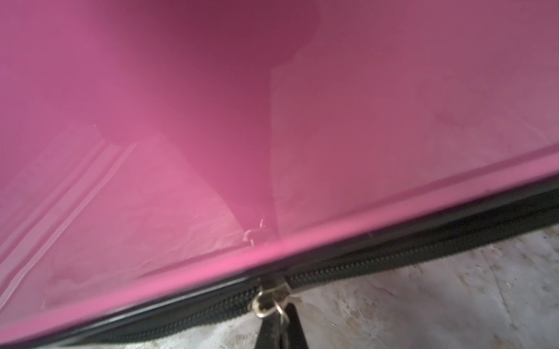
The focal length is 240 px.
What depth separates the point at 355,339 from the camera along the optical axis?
16.3cm

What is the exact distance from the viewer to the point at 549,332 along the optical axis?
151mm

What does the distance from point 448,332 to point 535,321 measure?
0.189 feet

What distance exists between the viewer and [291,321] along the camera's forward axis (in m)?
0.080

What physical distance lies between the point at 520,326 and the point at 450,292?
0.043 metres

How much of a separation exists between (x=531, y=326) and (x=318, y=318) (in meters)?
0.142

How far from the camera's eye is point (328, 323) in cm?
17.0

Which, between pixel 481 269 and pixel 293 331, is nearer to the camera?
pixel 293 331

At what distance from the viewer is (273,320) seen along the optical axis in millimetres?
82

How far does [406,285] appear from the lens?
17.5cm

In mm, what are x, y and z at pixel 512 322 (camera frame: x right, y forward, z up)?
(159, 157, -95)

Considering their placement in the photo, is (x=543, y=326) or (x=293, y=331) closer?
(x=293, y=331)

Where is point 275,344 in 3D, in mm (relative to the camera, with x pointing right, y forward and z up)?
(-1, 71, -49)

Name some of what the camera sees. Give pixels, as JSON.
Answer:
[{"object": "black zipper band", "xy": [422, 242]}]

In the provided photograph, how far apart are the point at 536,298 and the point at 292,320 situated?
196mm

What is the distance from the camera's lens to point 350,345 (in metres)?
0.162

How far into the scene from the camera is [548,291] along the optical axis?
16.2cm
